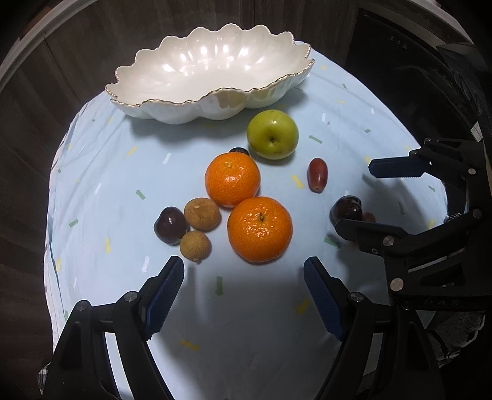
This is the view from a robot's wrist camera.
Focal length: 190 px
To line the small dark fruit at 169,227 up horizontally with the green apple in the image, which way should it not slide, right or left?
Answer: Left
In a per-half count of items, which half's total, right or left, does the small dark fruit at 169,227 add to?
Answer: Left
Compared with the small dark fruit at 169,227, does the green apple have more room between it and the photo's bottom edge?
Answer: Yes
